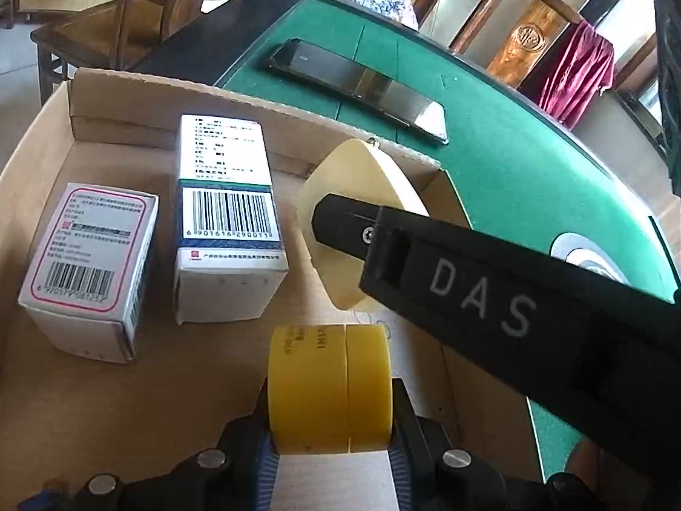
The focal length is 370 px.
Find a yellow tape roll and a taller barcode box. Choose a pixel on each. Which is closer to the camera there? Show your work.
Yellow tape roll: pixel (332, 390), depth ≈ 9.1 cm
Taller barcode box: pixel (229, 217), depth ≈ 11.3 cm
Compare the depths: 9.1 < 11.3
Closer to the camera: yellow tape roll
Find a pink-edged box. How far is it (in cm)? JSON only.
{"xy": [92, 275], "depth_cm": 8.6}
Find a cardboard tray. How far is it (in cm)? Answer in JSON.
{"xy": [192, 90], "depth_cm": 13.4}
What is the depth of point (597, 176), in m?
0.492
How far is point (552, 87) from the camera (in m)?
0.909
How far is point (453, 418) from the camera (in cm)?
15.6
